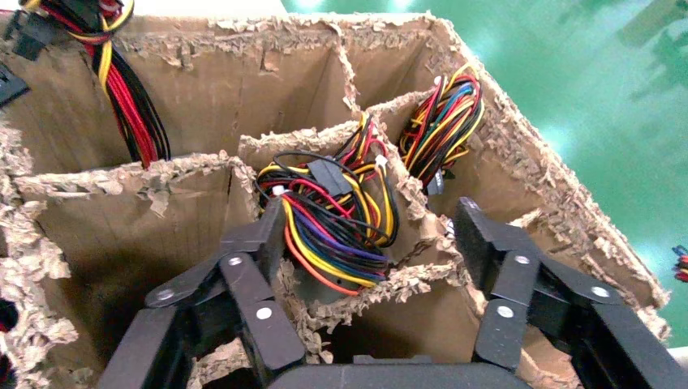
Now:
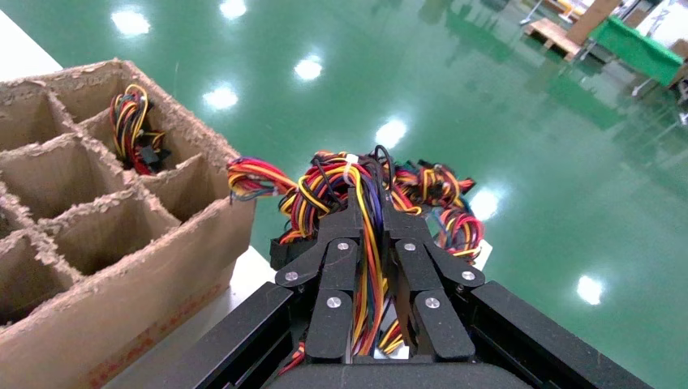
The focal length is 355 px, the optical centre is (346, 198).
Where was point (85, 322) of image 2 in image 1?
out of view
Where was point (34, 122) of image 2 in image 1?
[296, 87]
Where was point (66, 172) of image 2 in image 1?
hidden
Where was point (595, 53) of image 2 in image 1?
out of view
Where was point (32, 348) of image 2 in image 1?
out of view
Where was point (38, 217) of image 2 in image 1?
hidden
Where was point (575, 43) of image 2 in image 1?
out of view
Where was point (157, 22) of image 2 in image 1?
out of view
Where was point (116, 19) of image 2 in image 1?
out of view
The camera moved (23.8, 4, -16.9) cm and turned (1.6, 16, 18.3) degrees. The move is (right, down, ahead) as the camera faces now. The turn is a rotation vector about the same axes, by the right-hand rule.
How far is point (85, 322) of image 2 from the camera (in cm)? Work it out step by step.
In image 1: out of view, so can't triangulate
Depth ~ 30.0 cm
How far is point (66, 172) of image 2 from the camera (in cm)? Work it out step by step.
In image 1: hidden, so can't triangulate
Depth ~ 40.3 cm
